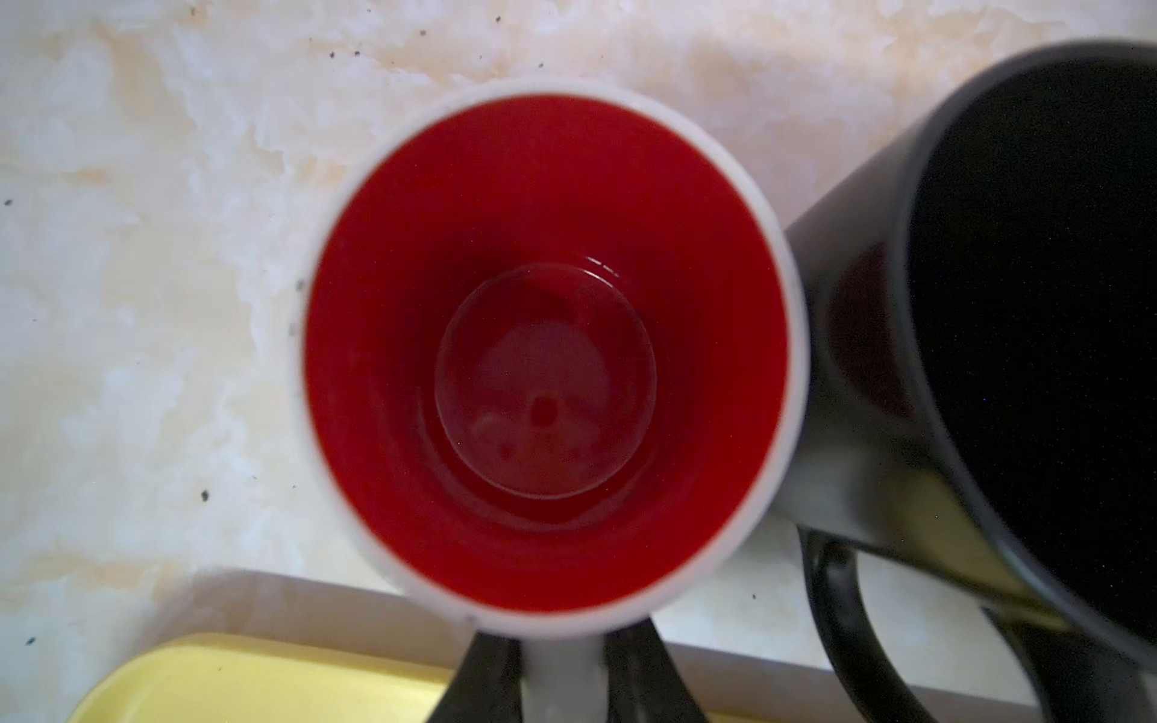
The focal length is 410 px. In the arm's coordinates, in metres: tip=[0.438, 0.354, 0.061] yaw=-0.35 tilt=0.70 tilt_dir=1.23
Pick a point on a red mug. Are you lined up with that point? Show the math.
Red mug: pixel (544, 350)
Going straight down, the gripper lands at: (556, 574)
Error right in the image ≈ -0.004 m
Error up in the image ≈ 0.056 m
Image right, in the arm's axes = (cos(yaw), sin(yaw)) = (cos(-0.35), sin(-0.35)) = (0.939, -0.343)
Image up, in the arm's axes = (-sin(yaw), cos(yaw)) = (0.343, 0.939)
Move = error right × image right + error up × image up = -0.004 × (0.939, -0.343) + 0.056 × (0.343, 0.939) = (0.015, 0.054) m
Target = tip + move = (0.438, 0.354) + (0.015, 0.054) = (0.453, 0.408) m
Length of the move = √(0.015² + 0.054²) = 0.056 m
Lined up (within 0.02 m)? 0.056 ≥ 0.02, so no
